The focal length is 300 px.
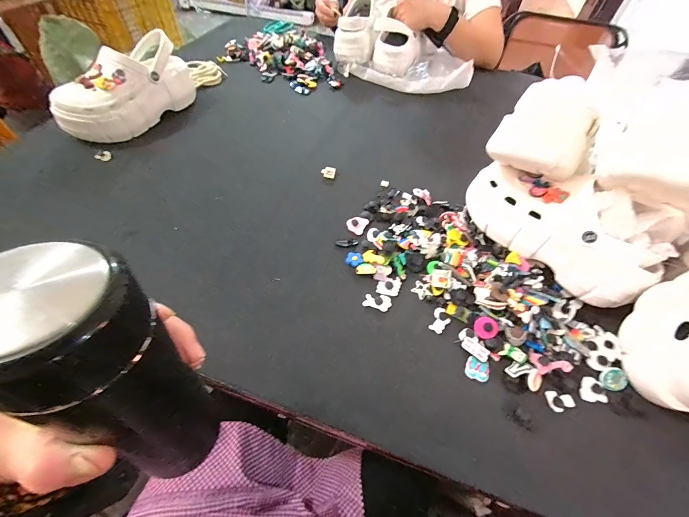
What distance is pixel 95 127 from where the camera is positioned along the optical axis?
546mm

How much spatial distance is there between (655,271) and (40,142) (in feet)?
3.29

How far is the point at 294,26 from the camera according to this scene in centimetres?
92.3

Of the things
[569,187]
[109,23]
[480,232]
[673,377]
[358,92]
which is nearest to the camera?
[673,377]

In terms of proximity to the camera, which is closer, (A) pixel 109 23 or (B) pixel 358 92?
(B) pixel 358 92

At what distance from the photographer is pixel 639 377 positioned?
32.8cm

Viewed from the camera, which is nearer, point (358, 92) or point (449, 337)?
point (449, 337)

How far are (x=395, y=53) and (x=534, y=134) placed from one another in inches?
20.92

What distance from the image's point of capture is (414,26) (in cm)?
76.6

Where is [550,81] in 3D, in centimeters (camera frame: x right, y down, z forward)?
(24.5, -20.9, 35.9)

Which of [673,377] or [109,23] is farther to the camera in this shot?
[109,23]

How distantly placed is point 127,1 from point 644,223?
7.965 feet

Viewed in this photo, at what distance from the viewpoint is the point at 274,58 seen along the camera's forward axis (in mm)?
773

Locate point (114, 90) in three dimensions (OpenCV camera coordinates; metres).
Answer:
(-0.390, -0.286, 0.517)

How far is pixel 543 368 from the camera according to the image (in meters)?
0.34

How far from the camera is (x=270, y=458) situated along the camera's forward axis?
0.53 metres

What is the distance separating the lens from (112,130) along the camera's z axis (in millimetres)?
573

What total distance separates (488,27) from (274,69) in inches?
24.05

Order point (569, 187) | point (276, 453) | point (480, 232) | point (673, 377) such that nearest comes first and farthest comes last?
point (673, 377), point (569, 187), point (480, 232), point (276, 453)

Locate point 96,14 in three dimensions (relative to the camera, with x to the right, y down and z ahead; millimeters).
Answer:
(-1097, -1080, 1346)

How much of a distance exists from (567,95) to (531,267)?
0.22m

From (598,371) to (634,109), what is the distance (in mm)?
579

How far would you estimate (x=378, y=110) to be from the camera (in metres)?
0.72
